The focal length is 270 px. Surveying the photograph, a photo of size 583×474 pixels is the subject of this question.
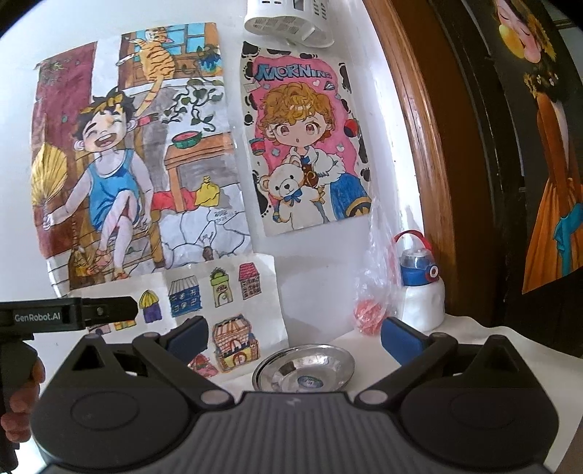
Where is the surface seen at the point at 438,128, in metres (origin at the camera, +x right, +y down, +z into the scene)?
(0.294, -0.255, 0.452)

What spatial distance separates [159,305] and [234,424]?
0.413 meters

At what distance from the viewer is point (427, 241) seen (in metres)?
0.512

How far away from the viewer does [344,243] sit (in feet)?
1.786

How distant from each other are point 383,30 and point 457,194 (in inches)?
16.64

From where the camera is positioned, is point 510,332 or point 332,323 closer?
point 510,332

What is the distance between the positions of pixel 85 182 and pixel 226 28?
390mm

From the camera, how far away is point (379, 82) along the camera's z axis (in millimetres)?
528

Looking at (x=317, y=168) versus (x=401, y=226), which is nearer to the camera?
(x=317, y=168)

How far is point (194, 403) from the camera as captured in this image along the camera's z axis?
0.172ft

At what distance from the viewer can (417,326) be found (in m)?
0.476

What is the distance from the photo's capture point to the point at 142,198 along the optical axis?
0.373 meters

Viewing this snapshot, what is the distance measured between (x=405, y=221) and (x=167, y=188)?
0.513m

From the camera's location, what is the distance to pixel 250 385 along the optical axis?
43.1 centimetres

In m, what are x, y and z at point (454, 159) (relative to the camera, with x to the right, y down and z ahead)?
(0.340, -0.200, 0.477)

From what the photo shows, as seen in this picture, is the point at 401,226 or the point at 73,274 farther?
the point at 401,226

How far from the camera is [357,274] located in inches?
20.55
